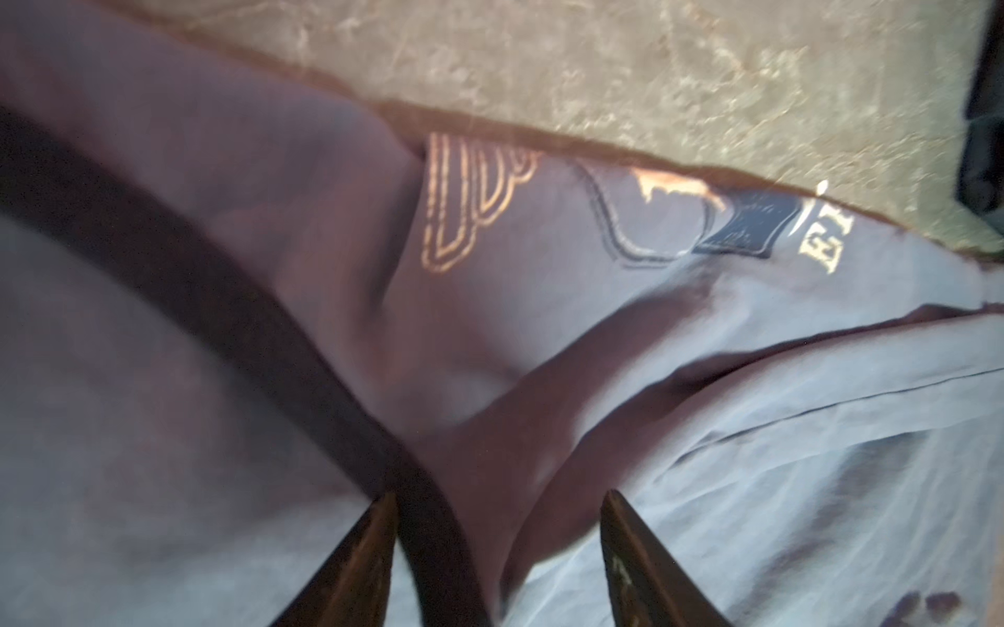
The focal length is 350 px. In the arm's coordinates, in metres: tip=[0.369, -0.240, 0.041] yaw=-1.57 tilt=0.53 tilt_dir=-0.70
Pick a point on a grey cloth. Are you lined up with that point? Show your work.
Grey cloth: pixel (754, 351)
Where the gripper would land: (471, 461)
Error right in the image ≈ 0.115 m
Error up in the image ≈ 0.031 m
Image right, in the arm's axes = (cos(yaw), sin(yaw)) = (cos(-1.57), sin(-1.57)) = (0.001, -1.000)
Image up, in the arm's axes = (-sin(yaw), cos(yaw)) = (1.000, 0.001)
Move = error right × image right + error up × image up = 0.115 × (0.001, -1.000) + 0.031 × (1.000, 0.001) = (0.031, -0.115) m
Goal = tip + move = (0.369, -0.240) + (0.031, -0.115) = (0.400, -0.355) m
Distance to move = √(0.031² + (-0.115)²) = 0.119 m
Lined up (within 0.02 m)? 0.119 ≥ 0.02, so no
